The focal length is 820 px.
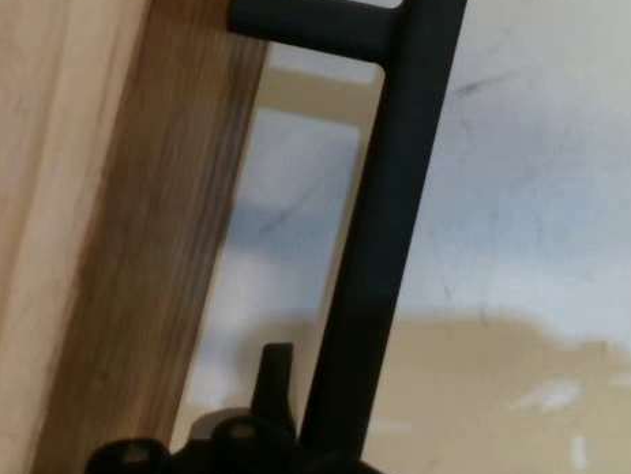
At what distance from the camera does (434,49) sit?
6.43 inches

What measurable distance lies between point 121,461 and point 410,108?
8.6 centimetres

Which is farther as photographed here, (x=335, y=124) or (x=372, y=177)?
(x=335, y=124)

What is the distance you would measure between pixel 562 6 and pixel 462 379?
0.120 m

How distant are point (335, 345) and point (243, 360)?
0.100m

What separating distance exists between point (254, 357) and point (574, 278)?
3.99 inches

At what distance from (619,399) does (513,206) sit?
6.6 centimetres

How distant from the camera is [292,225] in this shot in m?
0.260

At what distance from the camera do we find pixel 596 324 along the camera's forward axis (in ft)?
0.824

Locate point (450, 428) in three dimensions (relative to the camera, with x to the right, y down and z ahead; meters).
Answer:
(0.041, 0.058, 0.253)

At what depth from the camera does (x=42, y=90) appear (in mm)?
108

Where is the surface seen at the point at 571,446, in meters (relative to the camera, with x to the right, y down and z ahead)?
(0.077, 0.063, 0.251)

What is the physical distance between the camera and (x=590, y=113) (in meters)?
0.254

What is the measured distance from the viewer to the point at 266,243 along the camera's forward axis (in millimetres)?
261

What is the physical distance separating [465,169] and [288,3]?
103 millimetres

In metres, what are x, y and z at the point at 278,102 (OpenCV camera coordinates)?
(-0.012, -0.043, 0.264)

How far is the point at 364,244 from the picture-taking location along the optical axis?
16.3 centimetres

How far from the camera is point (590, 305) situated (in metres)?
0.251

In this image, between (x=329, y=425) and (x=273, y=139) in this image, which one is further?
(x=273, y=139)

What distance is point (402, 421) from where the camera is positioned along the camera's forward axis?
253 mm

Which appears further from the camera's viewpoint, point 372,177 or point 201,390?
point 201,390
